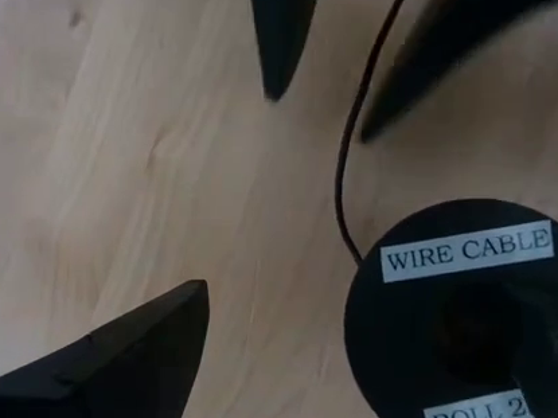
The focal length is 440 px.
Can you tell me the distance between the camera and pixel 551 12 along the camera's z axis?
13.7cm

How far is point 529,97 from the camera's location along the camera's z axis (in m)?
0.137

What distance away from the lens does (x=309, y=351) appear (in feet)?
0.485

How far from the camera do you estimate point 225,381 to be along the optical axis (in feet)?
0.507

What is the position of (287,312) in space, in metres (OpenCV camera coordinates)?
(0.003, 0.036, 0.151)

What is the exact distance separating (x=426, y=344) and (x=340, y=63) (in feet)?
0.323

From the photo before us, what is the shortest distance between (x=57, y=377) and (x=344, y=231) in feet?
0.335

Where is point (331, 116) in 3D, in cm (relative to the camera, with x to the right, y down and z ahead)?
(1.9, -3.2, 15.2)

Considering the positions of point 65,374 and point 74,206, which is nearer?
point 65,374

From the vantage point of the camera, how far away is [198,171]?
6.43 inches

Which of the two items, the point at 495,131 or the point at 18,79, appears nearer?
the point at 495,131

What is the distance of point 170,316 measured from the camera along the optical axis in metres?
0.085

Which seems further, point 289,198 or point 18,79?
point 18,79

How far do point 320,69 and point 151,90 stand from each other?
0.065 m

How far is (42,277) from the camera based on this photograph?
17.6 cm

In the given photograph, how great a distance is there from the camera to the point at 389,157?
146 mm

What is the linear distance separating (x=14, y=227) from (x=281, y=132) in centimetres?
11.5

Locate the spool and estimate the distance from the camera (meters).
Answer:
[483,325], 0.103 meters
